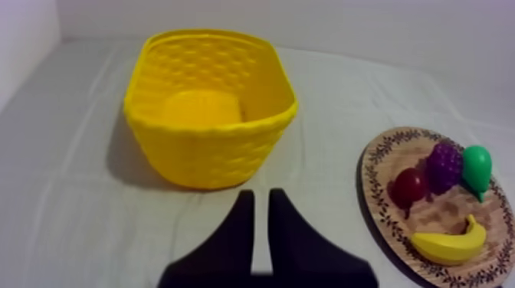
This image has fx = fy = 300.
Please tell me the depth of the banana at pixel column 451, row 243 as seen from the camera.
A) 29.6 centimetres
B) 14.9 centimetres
A

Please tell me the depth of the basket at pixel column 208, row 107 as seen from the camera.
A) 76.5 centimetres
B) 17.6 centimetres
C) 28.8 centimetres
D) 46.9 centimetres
D

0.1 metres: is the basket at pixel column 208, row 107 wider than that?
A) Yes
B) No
A

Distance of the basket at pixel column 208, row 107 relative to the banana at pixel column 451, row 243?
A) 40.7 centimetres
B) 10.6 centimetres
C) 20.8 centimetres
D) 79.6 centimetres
A

